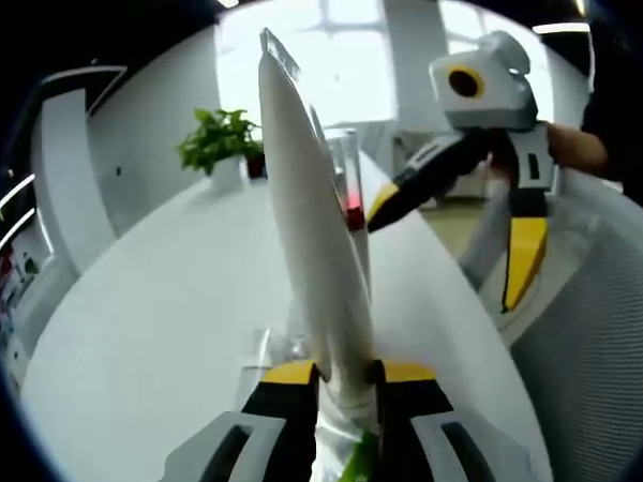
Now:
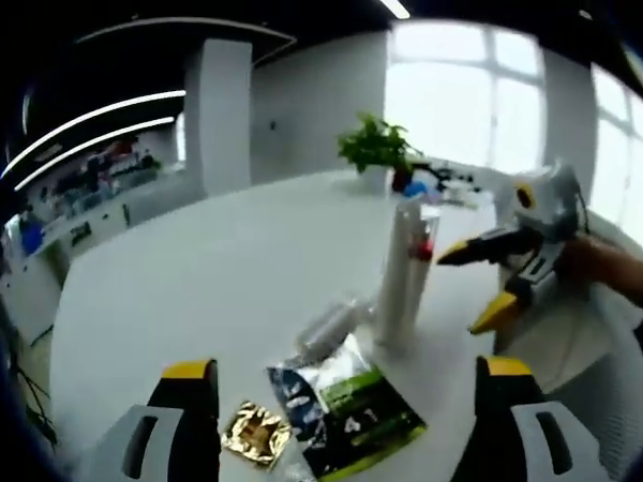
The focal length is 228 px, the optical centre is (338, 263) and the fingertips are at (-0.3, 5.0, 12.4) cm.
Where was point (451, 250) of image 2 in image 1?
[380, 202]
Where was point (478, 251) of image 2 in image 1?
[415, 189]
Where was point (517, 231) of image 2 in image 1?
[460, 140]
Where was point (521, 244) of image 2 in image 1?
[470, 157]
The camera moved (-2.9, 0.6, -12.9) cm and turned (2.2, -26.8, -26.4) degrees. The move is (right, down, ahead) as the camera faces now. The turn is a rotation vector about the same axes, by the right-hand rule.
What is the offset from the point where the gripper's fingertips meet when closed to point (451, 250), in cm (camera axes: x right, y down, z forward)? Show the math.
Match in image 1: (380, 202)
Lens distortion: too large to triangulate
Estimated depth ≈ 26.6 cm
Right of the camera ≈ 14.5 cm
Down from the camera ≈ -1.7 cm
From the fingertips = (right, down, depth) - fingertips = (14.5, -1.7, 26.6) - (-0.3, 5.0, 12.4) = (14.8, -6.7, 14.2) cm
Between the fingers? no
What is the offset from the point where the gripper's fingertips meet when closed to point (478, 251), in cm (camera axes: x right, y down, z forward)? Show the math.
Match in image 1: (415, 189)
Lens distortion: too large to triangulate
Estimated depth ≈ 24.3 cm
Right of the camera ≈ 17.2 cm
Down from the camera ≈ -1.6 cm
From the fingertips = (right, down, depth) - fingertips = (17.2, -1.6, 24.3) - (-0.3, 5.0, 12.4) = (17.5, -6.6, 11.9) cm
Between the fingers? no
